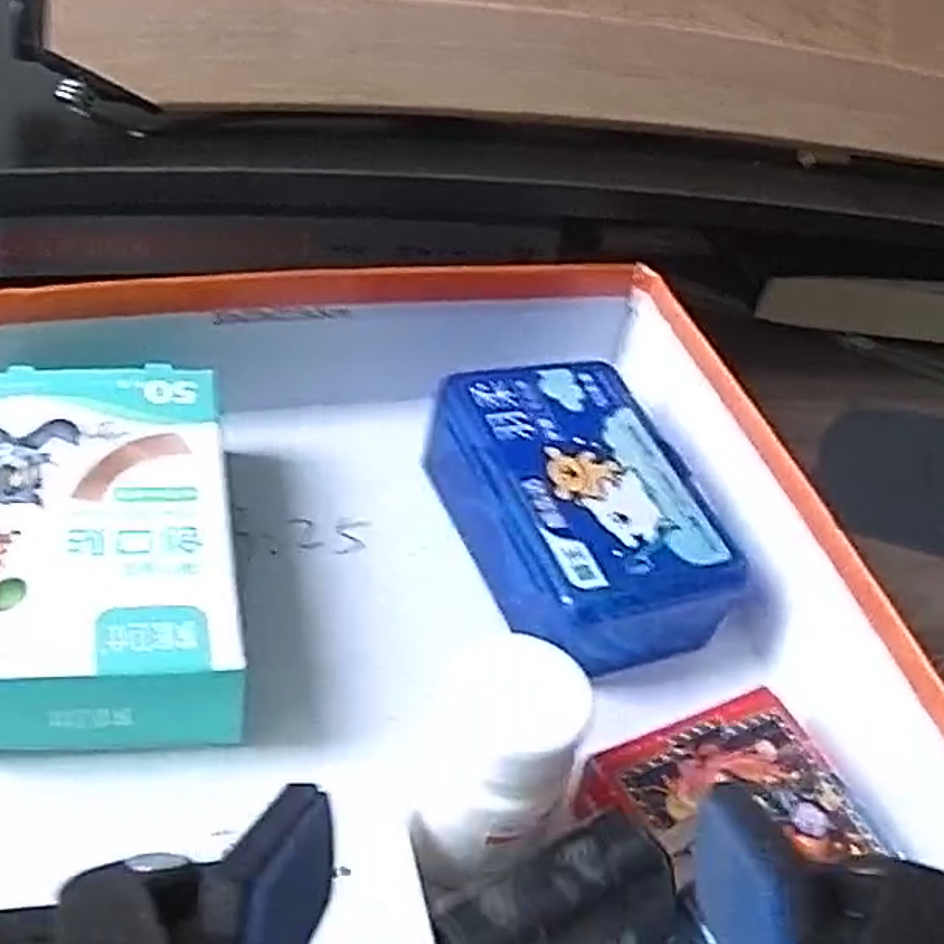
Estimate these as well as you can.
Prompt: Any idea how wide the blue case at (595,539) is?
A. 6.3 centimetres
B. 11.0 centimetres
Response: A

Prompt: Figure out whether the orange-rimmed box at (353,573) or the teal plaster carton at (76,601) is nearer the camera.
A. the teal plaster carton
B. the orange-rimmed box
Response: A

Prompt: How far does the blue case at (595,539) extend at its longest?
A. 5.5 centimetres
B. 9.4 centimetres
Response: B

